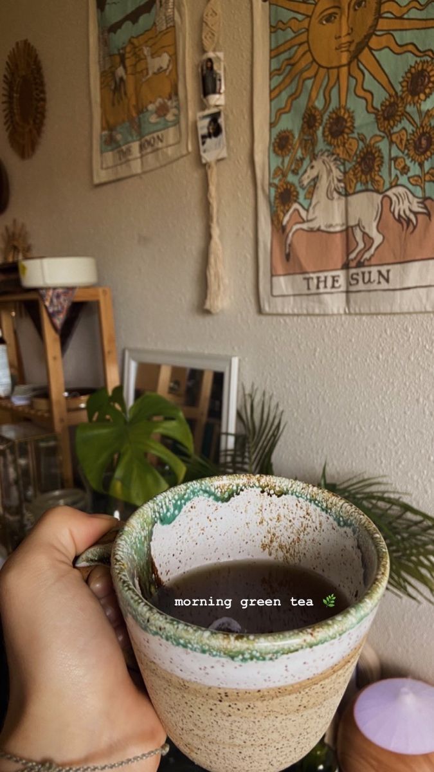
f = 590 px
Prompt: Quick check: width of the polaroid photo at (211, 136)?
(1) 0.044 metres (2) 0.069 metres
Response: 1

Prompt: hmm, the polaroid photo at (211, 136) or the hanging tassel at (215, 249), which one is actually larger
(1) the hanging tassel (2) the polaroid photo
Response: 1

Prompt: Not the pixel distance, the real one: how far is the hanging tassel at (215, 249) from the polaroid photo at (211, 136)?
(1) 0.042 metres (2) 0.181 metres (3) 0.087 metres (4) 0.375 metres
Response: 2

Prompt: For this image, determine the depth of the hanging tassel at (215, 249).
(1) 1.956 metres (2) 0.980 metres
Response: 2

